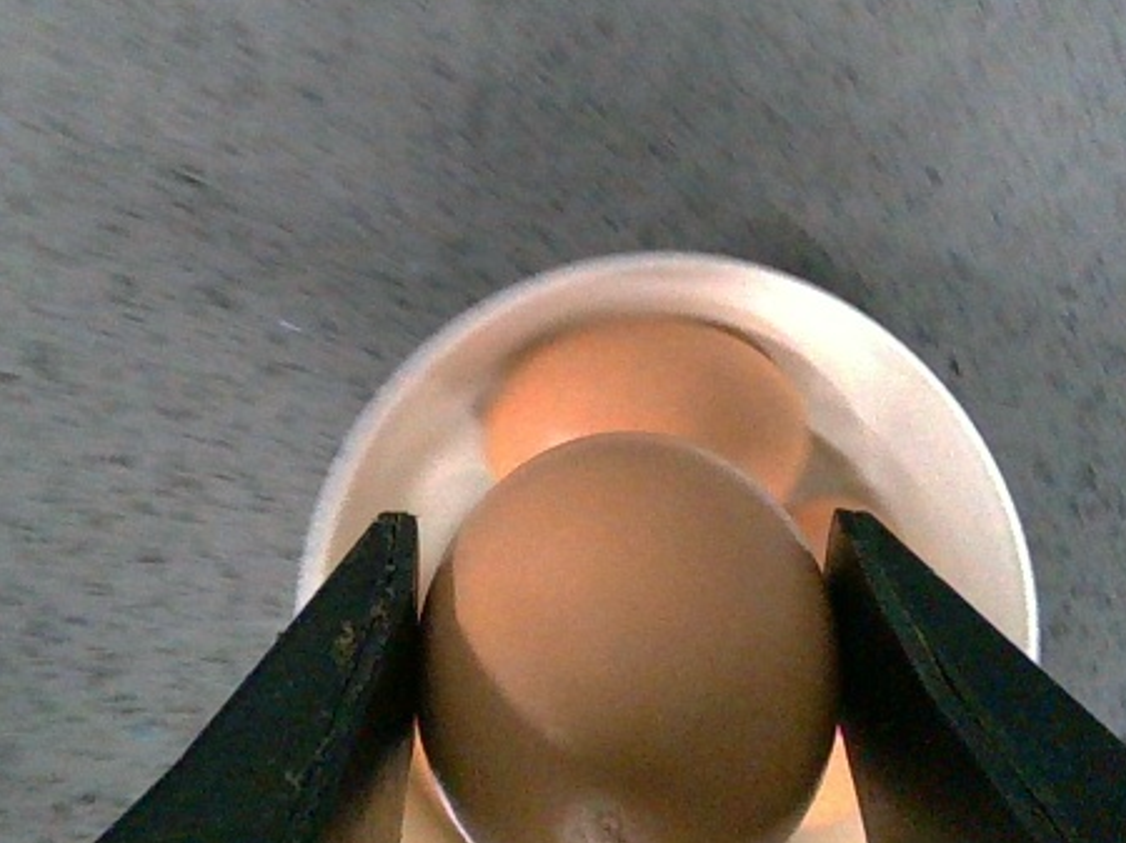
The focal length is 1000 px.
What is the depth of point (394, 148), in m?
0.210
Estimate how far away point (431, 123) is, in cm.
21.1
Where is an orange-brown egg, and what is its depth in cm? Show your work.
Location: (629, 694)
Endpoints: (424, 672), (834, 672)
Span in pixels = 834 − 424 = 410 px
Real span ≈ 3.6 cm
Distance from the camera = focal length × real span ÷ span in pixels = 1000 × 3.6 ÷ 410 = 8.8 cm
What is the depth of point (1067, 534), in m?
0.205
